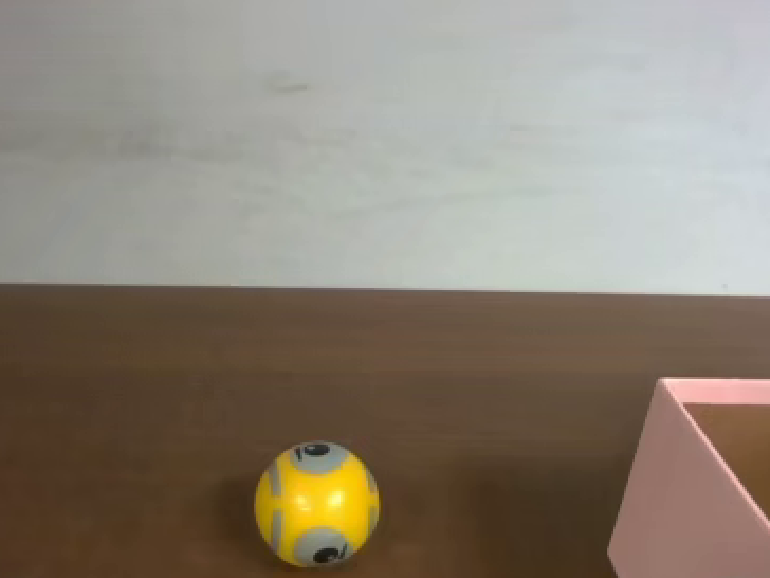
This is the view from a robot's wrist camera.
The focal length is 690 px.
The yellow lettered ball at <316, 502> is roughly 2.2 inches across.
